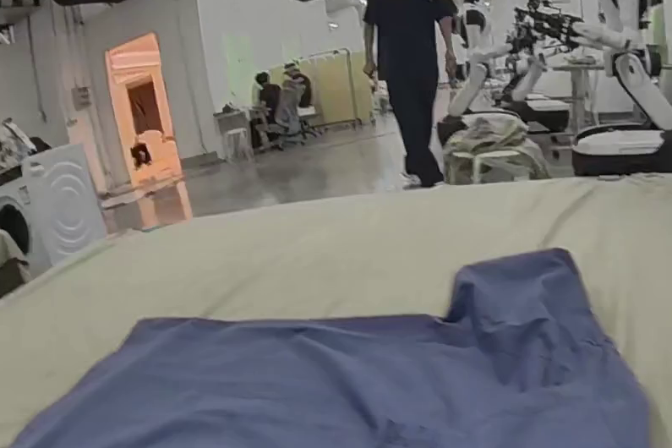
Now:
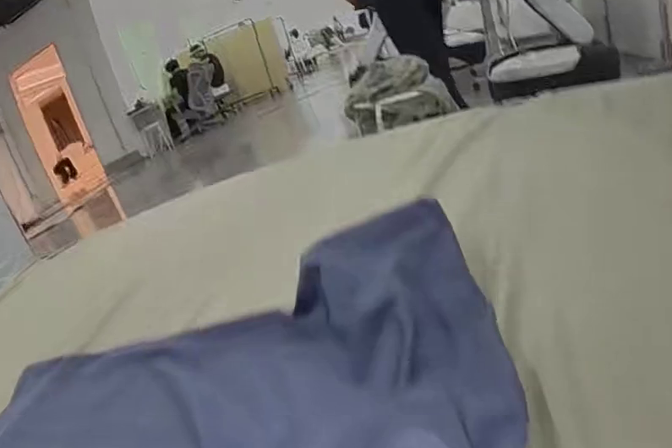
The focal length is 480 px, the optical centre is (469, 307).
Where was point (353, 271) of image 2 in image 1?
[495, 295]
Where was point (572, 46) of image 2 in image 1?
[656, 130]
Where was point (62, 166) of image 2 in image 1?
[138, 149]
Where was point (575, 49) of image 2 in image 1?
[658, 134]
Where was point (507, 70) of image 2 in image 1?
[593, 144]
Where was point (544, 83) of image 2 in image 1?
[630, 162]
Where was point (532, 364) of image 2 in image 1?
[647, 385]
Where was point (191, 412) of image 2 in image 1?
[345, 382]
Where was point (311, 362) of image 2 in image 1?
[460, 360]
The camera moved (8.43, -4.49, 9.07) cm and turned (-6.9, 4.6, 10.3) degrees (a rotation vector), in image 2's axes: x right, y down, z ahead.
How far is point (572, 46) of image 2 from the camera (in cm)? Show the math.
Same point in image 1: (656, 130)
Lens distortion: too large to triangulate
Depth by eye: about 224.8 cm
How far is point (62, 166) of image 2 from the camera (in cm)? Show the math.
Same point in image 1: (138, 149)
Lens distortion: too large to triangulate
Depth by eye: about 560.6 cm
